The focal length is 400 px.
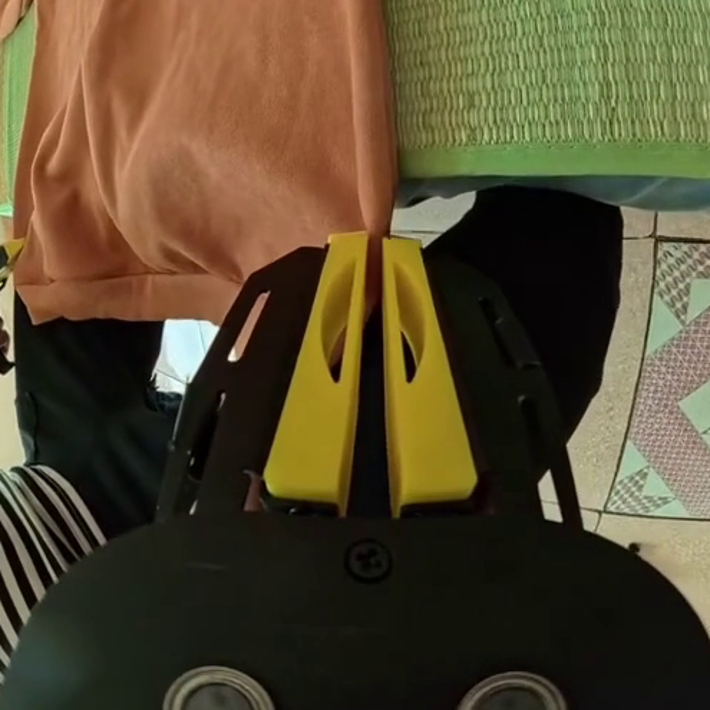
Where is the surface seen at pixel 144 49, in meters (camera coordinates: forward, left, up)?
(0.239, 0.180, 0.236)

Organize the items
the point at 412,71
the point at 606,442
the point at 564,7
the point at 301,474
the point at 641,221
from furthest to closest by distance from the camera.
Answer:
the point at 606,442 → the point at 641,221 → the point at 412,71 → the point at 564,7 → the point at 301,474

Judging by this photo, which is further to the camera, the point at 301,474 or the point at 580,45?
the point at 580,45

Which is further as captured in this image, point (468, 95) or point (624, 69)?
point (468, 95)

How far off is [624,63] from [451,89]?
8.7 centimetres

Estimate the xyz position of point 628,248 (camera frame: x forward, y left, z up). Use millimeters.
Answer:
(693, -565, 189)

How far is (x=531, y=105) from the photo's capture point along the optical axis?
0.493 ft

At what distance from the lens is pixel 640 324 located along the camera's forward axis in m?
0.748

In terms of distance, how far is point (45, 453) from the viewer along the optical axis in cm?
43.1

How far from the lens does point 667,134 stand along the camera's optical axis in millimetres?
125

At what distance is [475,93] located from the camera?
6.37 inches

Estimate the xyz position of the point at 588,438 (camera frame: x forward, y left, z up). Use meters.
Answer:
(0.942, -0.589, -0.241)

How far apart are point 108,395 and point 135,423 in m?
0.059

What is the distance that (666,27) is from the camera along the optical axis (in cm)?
10.2

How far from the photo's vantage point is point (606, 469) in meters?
0.950

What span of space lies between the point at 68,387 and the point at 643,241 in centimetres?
101.6

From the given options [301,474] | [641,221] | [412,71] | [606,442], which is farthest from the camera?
[606,442]

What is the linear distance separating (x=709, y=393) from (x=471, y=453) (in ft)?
3.298

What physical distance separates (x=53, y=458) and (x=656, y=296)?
1065 mm

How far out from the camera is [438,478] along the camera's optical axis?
0.225ft

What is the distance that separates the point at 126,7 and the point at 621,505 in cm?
139.6

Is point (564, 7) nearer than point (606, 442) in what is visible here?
Yes

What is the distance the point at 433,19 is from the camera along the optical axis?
0.154 metres
